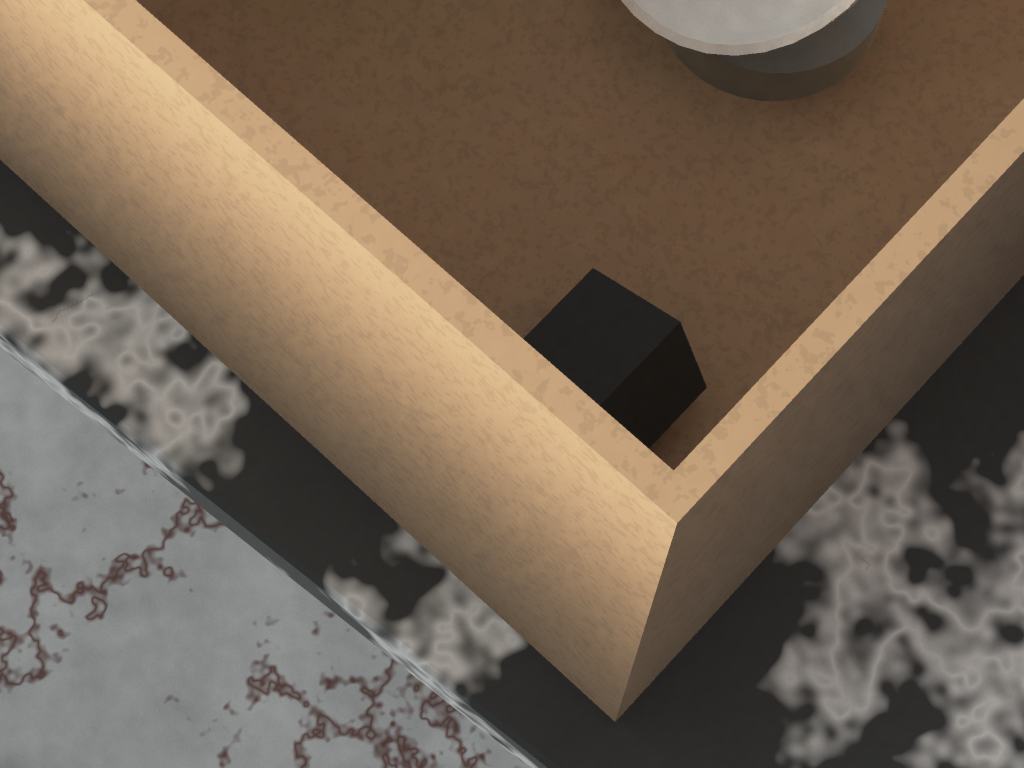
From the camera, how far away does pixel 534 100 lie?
0.657m

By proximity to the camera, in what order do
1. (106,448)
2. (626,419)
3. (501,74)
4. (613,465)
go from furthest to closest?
(106,448) > (501,74) > (626,419) > (613,465)

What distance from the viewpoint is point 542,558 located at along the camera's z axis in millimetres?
504

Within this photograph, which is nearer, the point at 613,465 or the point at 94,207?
the point at 613,465

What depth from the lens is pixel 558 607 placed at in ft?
1.754

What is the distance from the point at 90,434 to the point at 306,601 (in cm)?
17.6

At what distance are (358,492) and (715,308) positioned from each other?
120 mm

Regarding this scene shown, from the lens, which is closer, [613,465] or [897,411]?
[613,465]

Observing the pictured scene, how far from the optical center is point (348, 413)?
546 mm

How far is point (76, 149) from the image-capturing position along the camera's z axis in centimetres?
54.9

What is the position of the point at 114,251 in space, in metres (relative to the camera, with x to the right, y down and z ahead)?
(-0.117, -0.039, 0.625)

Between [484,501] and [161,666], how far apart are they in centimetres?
83.2

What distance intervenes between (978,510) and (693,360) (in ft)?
0.318

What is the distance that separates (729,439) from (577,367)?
0.195m

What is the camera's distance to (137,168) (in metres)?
0.510

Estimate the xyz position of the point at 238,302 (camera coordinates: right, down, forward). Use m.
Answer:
(-0.070, -0.021, 0.543)

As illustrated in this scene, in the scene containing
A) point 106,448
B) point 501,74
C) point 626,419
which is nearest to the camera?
point 626,419

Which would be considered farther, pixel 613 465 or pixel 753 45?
pixel 753 45

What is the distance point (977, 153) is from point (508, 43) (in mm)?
272

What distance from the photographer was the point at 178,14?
2.185 feet

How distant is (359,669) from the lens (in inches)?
51.06

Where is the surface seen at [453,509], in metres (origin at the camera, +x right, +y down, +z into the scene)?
(-0.015, 0.032, 0.540)

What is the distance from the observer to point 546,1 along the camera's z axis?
668 millimetres
